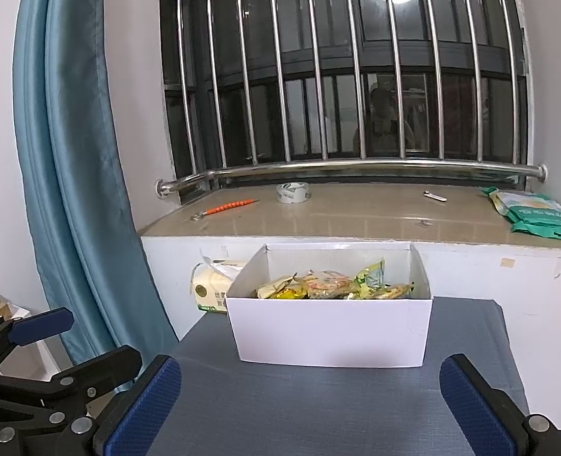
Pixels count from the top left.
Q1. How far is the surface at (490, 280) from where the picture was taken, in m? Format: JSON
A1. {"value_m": 0.513}

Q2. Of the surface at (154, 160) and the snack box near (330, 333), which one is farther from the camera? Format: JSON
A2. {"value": "surface at (154, 160)"}

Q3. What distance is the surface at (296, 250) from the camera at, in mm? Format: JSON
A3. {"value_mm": 596}

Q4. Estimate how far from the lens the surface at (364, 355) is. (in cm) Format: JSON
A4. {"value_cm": 40.4}

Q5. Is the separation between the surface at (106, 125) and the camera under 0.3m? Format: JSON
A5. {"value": false}

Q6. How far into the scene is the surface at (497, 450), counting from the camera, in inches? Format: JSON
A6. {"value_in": 2.0}

